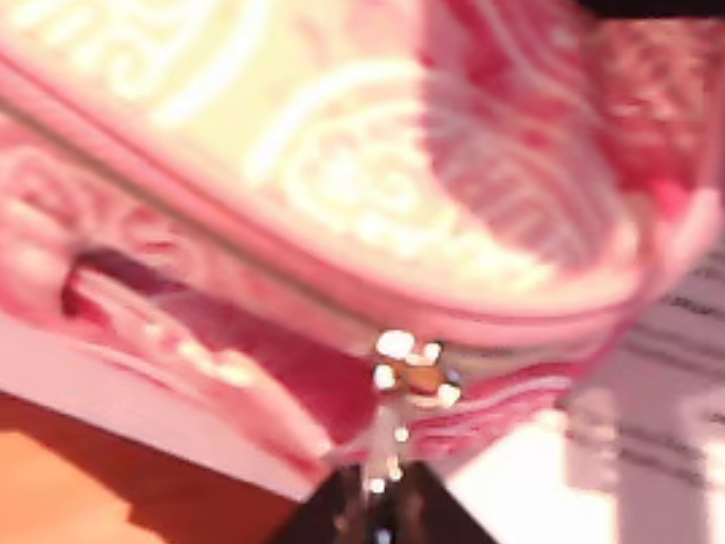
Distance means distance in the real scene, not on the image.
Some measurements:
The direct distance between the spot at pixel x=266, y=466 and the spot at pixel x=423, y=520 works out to 8.9 centimetres.
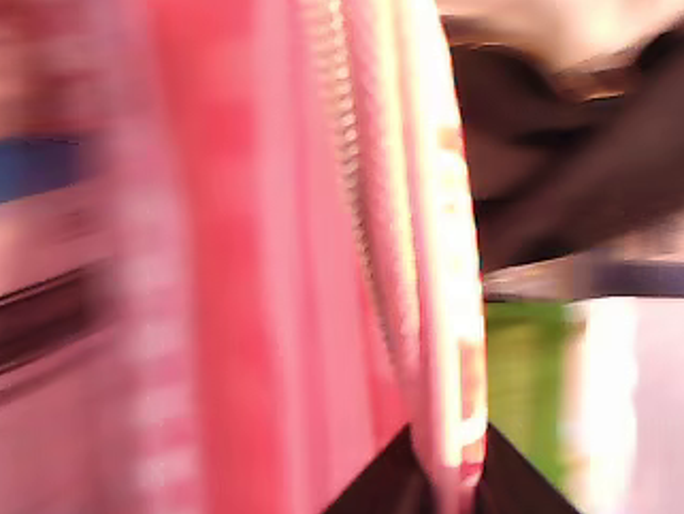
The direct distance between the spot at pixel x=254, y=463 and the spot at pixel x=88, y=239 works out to 7.3 centimetres.
